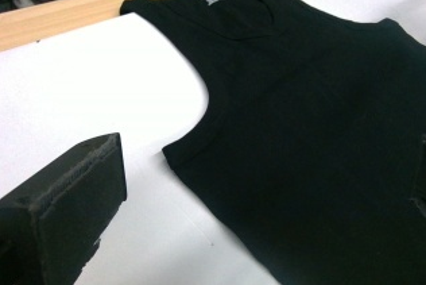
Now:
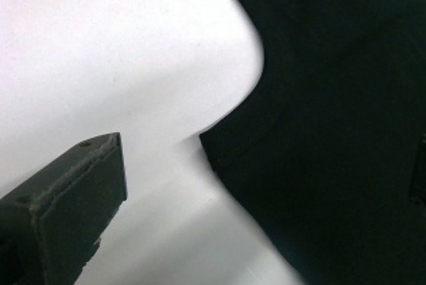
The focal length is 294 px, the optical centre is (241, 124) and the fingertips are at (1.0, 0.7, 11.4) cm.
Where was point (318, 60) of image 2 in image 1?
[246, 97]
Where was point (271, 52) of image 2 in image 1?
[213, 95]
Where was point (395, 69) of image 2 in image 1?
[304, 97]
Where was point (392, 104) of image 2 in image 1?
[300, 121]
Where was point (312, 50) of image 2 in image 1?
[242, 91]
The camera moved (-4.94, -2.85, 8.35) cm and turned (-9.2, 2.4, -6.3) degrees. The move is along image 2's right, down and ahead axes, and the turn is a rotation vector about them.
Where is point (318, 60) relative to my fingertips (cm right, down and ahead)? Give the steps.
In image 1: (246, 97)
Lens distortion: small
With the camera's turn undone = (246, 97) rotated by (9.2, -2.4, 6.3) degrees = (239, 48)
Parallax in x = 239 - 318 = -79 px
Pixels from centre = 239 - 241 = -2 px
Depth = (focal length · move right - pixels from centre · move ahead) / parallax = (294 · (-4.94) - (-2) · 8.35) / (-79) = (-1452.36 - (-16.7)) / (-79) = -1435.66 / (-79) = 18.2 cm
Right of the camera = (x - centre x) · depth / focal length = (318 - 241) · 18.2 / 294 = 4.8 cm
Down from the camera = (y - centre y) · depth / focal length = (60 - 124) · 18.2 / 294 = -4.0 cm
Offset = (right, down, depth) - fingertips = (4.8, -4.0, 18.2) - (1.0, 0.7, 11.4) = (3.8, -4.7, 6.8) cm
Is that point where the fingertips would close? no
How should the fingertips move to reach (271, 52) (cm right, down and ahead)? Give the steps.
In image 1: (213, 95)
Lens distortion: small
With the camera's turn undone = (213, 95) rotated by (9.2, -2.4, 6.3) degrees = (206, 42)
Parallax in x = 206 - 271 = -65 px
Pixels from centre = 206 - 241 = -35 px
Depth = (focal length · move right - pixels from centre · move ahead) / parallax = (294 · (-4.94) - (-35) · 8.35) / (-65) = (-1452.36 - (-292.25)) / (-65) = -1160.11 / (-65) = 17.8 cm
Right of the camera = (x - centre x) · depth / focal length = (271 - 241) · 17.8 / 294 = 1.8 cm
Down from the camera = (y - centre y) · depth / focal length = (52 - 124) · 17.8 / 294 = -4.4 cm
Offset = (right, down, depth) - fingertips = (1.8, -4.4, 17.8) - (1.0, 0.7, 11.4) = (0.8, -5.1, 6.4) cm
Is that point where the fingertips would close? no
